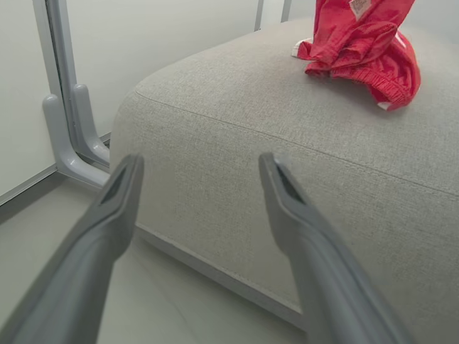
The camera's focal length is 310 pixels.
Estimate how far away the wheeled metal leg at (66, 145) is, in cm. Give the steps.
Real size ≈ 18.6 cm
Endpoints: (44, 111), (91, 185)
Size in pixels = √((91 − 44)² + (185 − 111)²) = 88 px
Distance from the camera = focal length × real size ÷ size in pixels = 310 × 18.6 ÷ 88 = 65.5 cm
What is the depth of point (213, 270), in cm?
47.0
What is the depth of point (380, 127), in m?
0.335
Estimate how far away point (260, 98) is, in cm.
38.9
